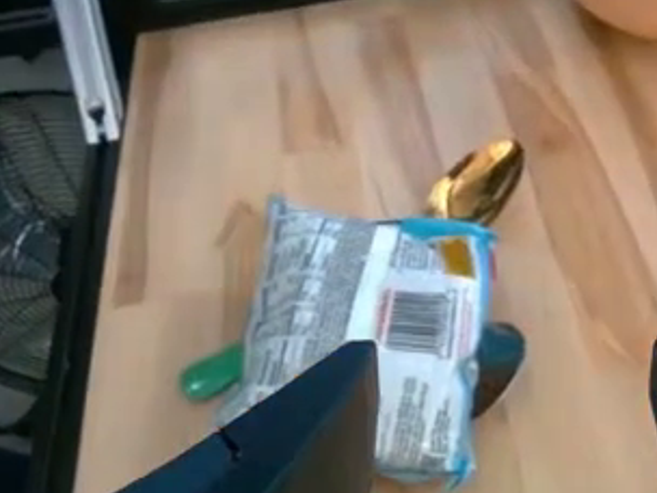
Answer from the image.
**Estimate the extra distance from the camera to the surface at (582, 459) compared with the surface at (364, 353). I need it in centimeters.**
17.6 centimeters

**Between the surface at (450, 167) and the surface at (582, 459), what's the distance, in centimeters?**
18.0 centimeters

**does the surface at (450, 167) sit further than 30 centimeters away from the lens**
yes

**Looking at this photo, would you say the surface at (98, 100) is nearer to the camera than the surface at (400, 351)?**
no

